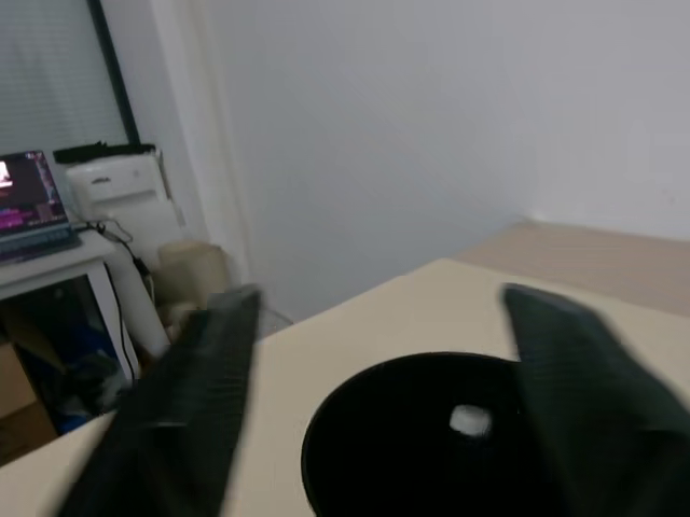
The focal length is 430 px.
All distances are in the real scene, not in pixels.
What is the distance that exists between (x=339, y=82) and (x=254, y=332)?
80.9 centimetres

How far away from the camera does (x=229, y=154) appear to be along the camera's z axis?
4.015ft

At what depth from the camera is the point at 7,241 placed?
39.82 inches

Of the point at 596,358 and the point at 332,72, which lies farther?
the point at 332,72

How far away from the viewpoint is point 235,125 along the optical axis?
1145 mm

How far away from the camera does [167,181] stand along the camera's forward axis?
140.7 centimetres

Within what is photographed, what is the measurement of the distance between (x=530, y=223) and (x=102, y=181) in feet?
3.979

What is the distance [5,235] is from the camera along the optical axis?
1011mm

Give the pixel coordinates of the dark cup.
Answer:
[431,442]

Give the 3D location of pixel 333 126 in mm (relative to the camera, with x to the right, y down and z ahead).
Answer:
(-24, -273, 864)

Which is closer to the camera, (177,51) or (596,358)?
(596,358)

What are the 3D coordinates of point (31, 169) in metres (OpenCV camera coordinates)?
(-0.775, -0.225, 1.036)

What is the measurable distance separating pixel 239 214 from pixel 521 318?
1.267m

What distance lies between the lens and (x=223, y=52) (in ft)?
3.511

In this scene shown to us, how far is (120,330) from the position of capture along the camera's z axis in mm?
1043

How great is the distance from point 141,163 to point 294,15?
0.767 metres

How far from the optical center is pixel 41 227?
1054mm
